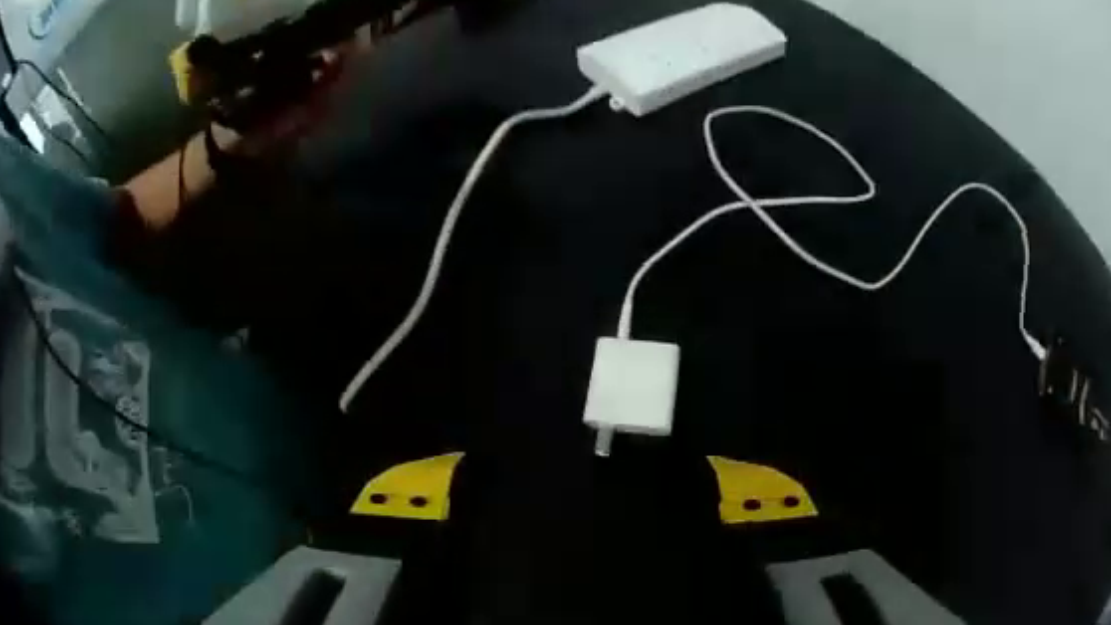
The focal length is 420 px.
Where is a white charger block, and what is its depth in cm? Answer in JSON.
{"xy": [636, 373], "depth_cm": 21.1}
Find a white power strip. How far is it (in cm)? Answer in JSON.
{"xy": [683, 54], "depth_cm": 35.5}
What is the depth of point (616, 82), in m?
0.353
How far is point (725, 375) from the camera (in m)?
0.230
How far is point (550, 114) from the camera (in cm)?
36.1
